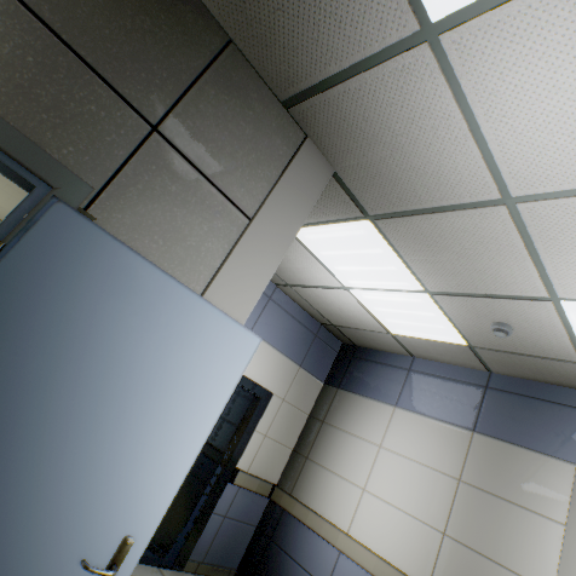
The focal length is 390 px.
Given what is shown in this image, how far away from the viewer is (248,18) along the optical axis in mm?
1884

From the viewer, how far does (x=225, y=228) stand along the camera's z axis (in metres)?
2.10

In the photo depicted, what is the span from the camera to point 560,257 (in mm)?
2182

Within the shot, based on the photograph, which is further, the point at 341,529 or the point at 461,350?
the point at 341,529

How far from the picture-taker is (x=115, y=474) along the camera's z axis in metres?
1.66

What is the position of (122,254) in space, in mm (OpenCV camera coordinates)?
(-677, -142, 1674)

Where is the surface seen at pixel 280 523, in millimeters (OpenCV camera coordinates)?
(-70, 2909, 4938)

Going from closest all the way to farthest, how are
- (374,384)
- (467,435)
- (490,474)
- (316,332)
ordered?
(490,474) < (467,435) < (374,384) < (316,332)

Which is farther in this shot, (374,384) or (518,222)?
(374,384)

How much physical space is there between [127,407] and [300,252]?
251 centimetres

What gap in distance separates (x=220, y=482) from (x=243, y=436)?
1.81 feet

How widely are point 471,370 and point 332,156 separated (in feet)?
10.5

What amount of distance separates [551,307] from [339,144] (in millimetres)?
1915

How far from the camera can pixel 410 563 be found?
12.2ft

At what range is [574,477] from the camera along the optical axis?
10.4 ft

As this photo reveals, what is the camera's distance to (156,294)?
5.74ft

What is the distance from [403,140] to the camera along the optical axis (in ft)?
6.70

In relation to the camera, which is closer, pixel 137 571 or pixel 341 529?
pixel 137 571

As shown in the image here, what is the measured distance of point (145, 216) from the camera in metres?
1.85

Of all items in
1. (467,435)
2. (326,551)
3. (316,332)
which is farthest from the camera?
(316,332)

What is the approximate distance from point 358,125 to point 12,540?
2.33 meters

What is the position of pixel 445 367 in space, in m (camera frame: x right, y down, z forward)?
(1.93, 0.96, 4.58)

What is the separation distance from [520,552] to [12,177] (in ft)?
14.3
